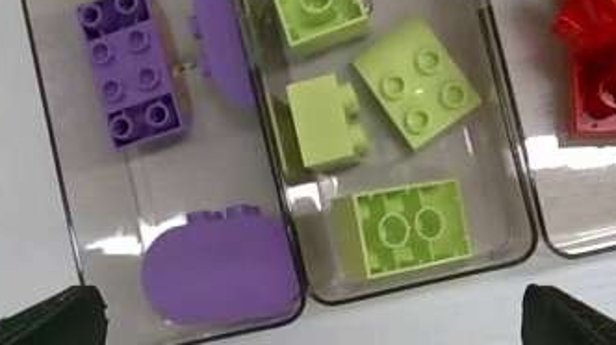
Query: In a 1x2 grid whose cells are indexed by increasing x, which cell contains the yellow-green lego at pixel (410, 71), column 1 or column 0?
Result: Column 1
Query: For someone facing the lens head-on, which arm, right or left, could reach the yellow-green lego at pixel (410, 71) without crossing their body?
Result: Left
